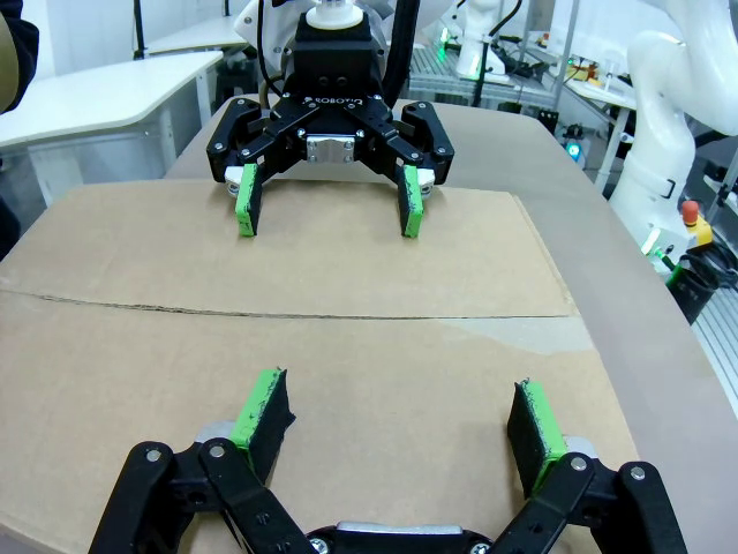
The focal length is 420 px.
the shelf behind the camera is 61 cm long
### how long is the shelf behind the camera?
61 cm

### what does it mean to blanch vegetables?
boil them briefly, then cool them in ice water

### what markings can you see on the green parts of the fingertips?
they have dark, uneven scuffs and specks on them.

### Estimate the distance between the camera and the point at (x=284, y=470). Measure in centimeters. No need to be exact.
Approximately 12 centimetres.

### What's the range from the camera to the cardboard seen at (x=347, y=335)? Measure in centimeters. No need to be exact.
Approximately 18 centimetres.

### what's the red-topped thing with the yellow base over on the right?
it looks like an emergency stop button.

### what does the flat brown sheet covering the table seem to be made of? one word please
cardboard

